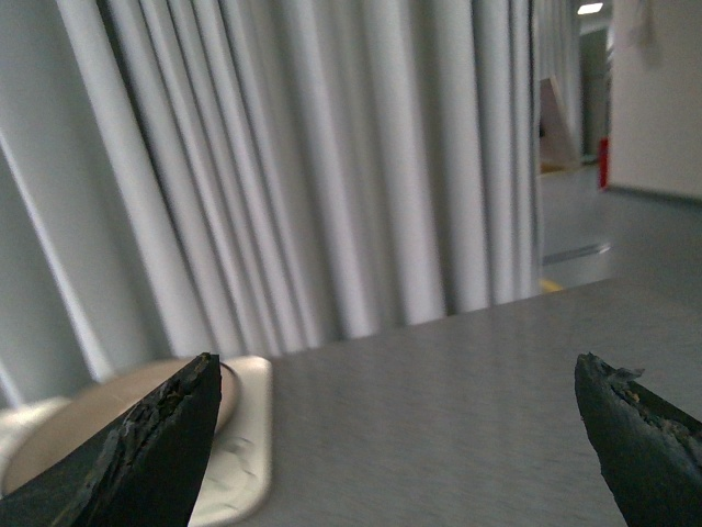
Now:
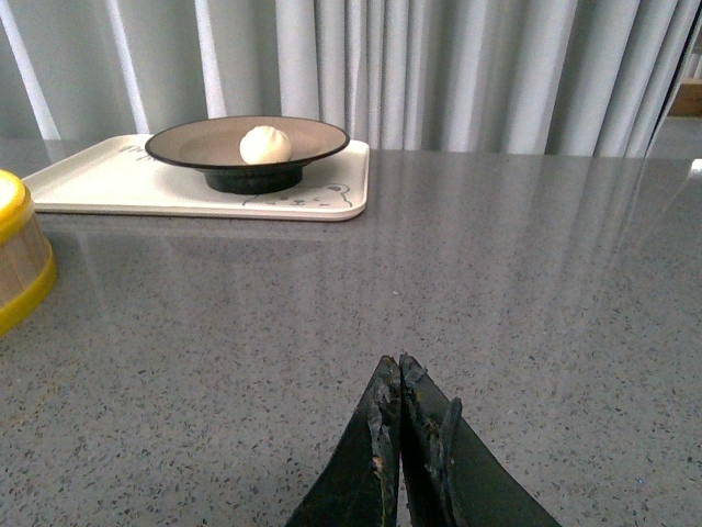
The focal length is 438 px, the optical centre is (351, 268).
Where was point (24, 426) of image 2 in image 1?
out of view
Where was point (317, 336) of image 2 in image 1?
out of view
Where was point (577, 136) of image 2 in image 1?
[470, 291]
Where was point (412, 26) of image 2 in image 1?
[282, 241]
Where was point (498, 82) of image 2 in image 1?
[381, 262]
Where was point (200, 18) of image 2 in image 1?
[60, 285]
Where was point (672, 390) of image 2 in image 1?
out of view
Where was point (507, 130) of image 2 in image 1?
[404, 300]
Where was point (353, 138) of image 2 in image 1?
[254, 352]
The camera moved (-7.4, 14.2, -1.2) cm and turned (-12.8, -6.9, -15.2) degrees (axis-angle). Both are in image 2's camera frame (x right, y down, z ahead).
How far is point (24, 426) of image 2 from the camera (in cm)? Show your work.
In image 1: out of view, so can't triangulate
Depth by eye ≈ 20.8 cm
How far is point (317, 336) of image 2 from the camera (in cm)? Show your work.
In image 1: out of view, so can't triangulate
Depth by eye ≈ 27.0 cm
